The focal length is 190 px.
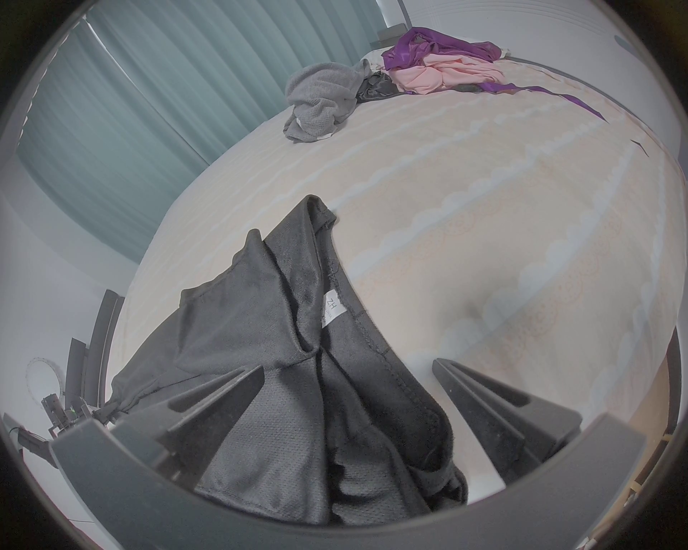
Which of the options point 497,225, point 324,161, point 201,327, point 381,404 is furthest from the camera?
point 324,161

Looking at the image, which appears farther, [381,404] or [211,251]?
[211,251]

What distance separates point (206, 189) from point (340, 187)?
1.997 ft

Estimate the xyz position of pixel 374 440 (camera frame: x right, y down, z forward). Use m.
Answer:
(0.014, 0.075, 0.067)

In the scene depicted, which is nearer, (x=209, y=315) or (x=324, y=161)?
(x=209, y=315)

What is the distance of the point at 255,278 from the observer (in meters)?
0.146

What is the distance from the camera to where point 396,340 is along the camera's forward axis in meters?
0.097

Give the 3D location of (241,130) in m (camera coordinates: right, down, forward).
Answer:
(-0.749, -1.056, 1.040)

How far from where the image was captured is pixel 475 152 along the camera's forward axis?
13.4cm

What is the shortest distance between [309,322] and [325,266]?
1.73 inches

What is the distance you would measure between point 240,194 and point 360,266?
0.298 m

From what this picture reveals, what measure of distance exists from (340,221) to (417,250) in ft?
0.237

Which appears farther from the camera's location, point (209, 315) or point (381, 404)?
point (209, 315)

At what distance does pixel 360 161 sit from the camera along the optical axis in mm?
191

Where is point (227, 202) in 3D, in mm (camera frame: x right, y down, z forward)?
(-227, -142, 313)

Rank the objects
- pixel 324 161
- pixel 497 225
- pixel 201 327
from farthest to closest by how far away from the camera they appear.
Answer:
pixel 324 161 > pixel 201 327 > pixel 497 225

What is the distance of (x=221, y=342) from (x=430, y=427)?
0.506 feet

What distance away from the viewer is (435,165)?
0.144 metres

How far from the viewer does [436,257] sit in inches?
4.26

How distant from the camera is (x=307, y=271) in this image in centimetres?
13.0

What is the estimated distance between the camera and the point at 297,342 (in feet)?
0.321

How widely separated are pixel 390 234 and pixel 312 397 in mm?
115

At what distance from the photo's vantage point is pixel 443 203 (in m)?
0.124
